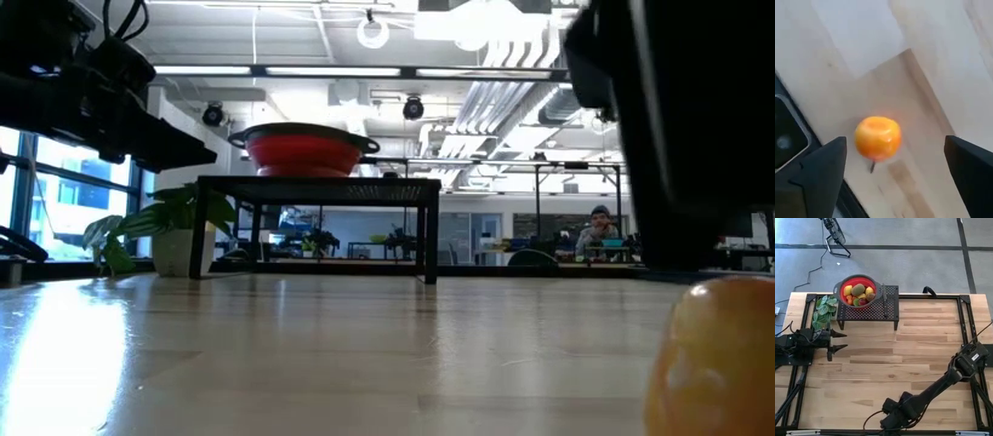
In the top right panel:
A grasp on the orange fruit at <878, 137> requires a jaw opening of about 1.2 inches.
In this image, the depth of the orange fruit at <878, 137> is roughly 4.6 inches.
